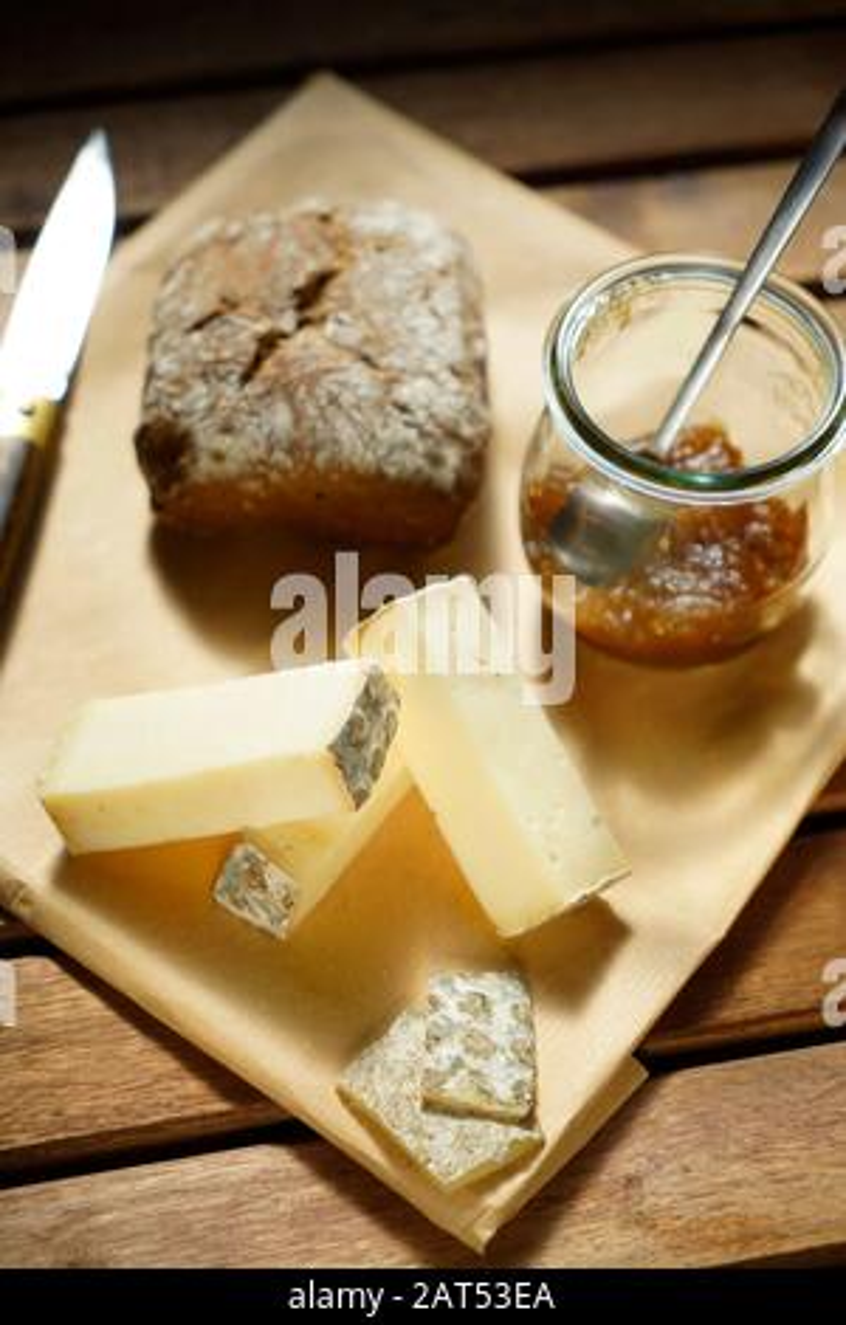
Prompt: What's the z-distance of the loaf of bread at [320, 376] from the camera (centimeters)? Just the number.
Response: 67.8

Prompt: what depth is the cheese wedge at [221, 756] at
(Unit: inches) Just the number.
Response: 24.4

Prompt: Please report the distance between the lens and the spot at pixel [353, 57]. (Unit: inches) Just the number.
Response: 32.6

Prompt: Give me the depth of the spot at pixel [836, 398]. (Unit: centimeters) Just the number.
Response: 64.7

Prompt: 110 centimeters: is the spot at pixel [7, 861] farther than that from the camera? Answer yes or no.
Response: No

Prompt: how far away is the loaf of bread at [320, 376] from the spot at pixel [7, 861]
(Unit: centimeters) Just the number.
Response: 14.8

